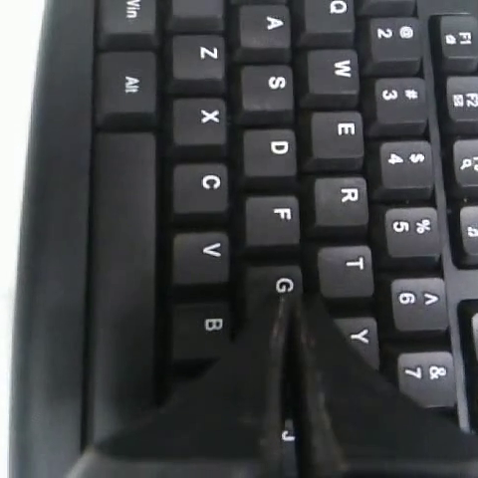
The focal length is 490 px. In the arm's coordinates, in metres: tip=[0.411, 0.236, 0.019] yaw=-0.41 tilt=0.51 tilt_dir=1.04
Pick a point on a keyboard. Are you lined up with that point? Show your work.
Keyboard: pixel (232, 153)
Where the gripper would land: (287, 353)
Offset right in the image ~ -0.016 m
Offset up in the image ~ 0.053 m
Image right, in the arm's axes = (cos(yaw), sin(yaw)) = (cos(-0.41), sin(-0.41)) = (0.917, -0.399)
Image up, in the arm's axes = (-sin(yaw), cos(yaw)) = (0.399, 0.917)
Move = offset right * image right + offset up * image up = -0.016 * (0.917, -0.399) + 0.053 * (0.399, 0.917) = (0.006, 0.055) m
New position = tip + move = (0.411, 0.236) + (0.006, 0.055) = (0.417, 0.291) m
Length of the move = sqrt(0.006**2 + 0.055**2) = 0.055 m
Lined up (within 0.02 m)? 0.055 >= 0.02, so no
